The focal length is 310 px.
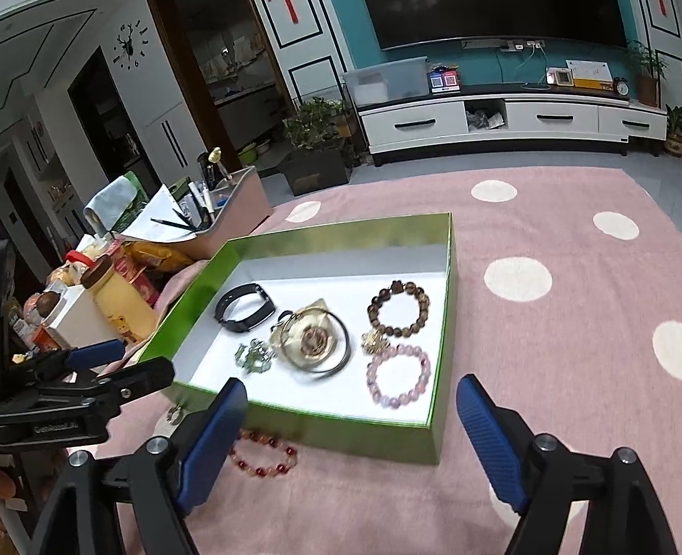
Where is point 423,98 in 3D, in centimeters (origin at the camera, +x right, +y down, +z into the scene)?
(44.4, -100.2, 149.4)

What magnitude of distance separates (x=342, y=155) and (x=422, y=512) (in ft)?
6.001

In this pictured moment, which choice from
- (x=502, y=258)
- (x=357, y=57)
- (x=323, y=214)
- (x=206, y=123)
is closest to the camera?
(x=502, y=258)

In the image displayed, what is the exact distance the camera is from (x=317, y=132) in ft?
6.072

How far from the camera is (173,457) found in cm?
6.6

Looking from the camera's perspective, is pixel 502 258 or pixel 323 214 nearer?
pixel 502 258

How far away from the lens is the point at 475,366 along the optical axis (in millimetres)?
229

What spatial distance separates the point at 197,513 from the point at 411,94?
1.902m

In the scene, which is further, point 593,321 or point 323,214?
point 323,214

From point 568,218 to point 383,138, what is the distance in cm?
157.1

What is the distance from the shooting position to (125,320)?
38.6 cm

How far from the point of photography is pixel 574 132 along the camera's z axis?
50.78 inches

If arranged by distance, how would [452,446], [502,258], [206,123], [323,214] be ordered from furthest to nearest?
[206,123], [323,214], [502,258], [452,446]

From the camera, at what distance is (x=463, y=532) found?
0.444 ft

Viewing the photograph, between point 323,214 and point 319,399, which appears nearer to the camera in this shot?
point 319,399

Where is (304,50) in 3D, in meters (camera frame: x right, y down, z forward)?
(-0.261, -1.520, 1.683)

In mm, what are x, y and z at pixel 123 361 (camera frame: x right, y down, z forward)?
(-331, 120, 379)

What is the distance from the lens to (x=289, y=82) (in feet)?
6.126

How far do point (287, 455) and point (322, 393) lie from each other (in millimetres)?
63

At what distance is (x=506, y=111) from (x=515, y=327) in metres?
1.675

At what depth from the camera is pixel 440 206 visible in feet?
1.430

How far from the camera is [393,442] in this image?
0.160 m

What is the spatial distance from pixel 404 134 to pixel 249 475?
5.941ft
